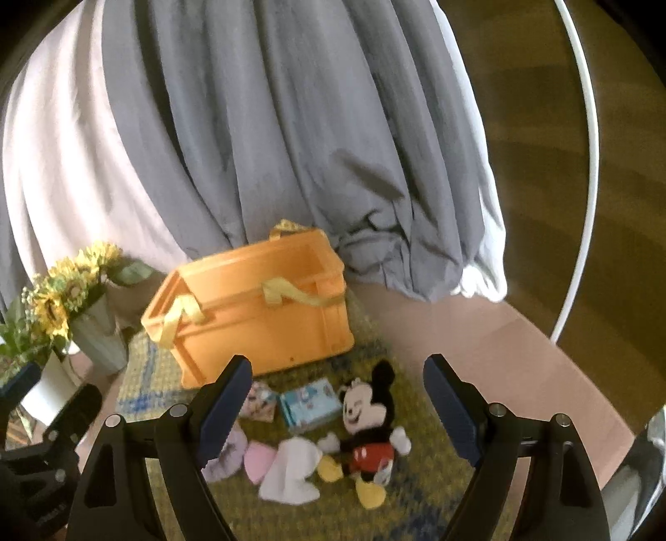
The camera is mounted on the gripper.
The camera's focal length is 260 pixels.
[request] How far into the scene is point (182, 299), counting from the camera?
[a] 21.9 inches [b] 5.4 inches [c] 2.7 inches [d] 10.9 inches
[reply] [d] 10.9 inches
[request] How far into the scene is point (438, 305), counting from the camera?
[a] 45.4 inches [b] 18.2 inches [c] 11.6 inches [d] 28.8 inches
[reply] [b] 18.2 inches
[request] How far into the scene is point (317, 411), counting from the camera?
[a] 10.7 inches [b] 7.2 inches [c] 16.0 inches [d] 24.0 inches
[reply] [a] 10.7 inches
[request] How far into the scene is point (446, 122), counting from the camera?
[a] 32.3 inches [b] 52.2 inches [c] 12.4 inches [d] 20.0 inches
[reply] [c] 12.4 inches
[request] How far into the scene is point (334, 100), counting from the camera?
[a] 13.6 inches [b] 39.7 inches [c] 23.2 inches
[reply] [a] 13.6 inches
[request] How far into the scene is point (327, 400), counting from the camera?
[a] 11.1 inches [b] 1.5 inches [c] 5.7 inches [d] 2.9 inches
[reply] [a] 11.1 inches
[request] Report the depth value at point (399, 176).
[a] 7.6 inches [b] 33.9 inches [c] 71.4 inches [d] 16.1 inches
[reply] [d] 16.1 inches
[request] What distance separates point (327, 400) from point (334, 100)?
[a] 9.5 inches [b] 17.6 inches
[reply] [b] 17.6 inches
